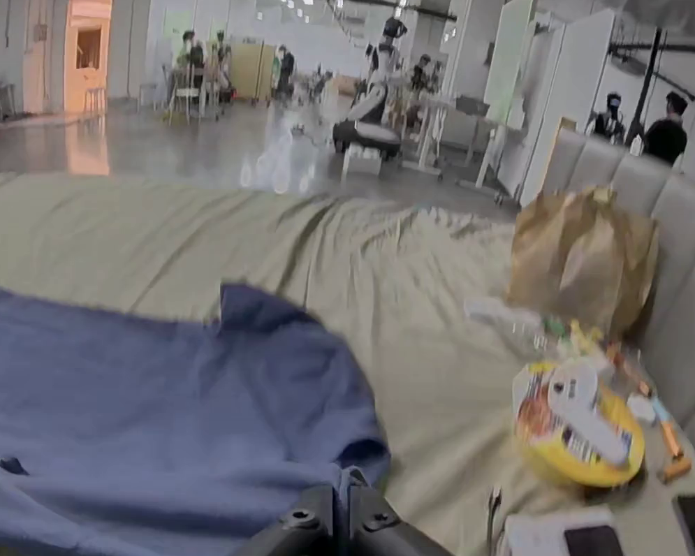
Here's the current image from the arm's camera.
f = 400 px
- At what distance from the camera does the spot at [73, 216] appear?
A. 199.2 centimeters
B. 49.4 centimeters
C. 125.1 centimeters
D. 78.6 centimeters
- D
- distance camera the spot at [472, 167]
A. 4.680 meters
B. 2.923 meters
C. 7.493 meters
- A
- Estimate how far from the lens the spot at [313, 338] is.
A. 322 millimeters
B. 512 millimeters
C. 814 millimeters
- B
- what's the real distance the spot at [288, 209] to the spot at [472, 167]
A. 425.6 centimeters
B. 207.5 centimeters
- A
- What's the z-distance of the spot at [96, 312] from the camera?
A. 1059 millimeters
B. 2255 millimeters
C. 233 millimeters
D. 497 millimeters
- D
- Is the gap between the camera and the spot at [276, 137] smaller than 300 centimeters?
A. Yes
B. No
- B
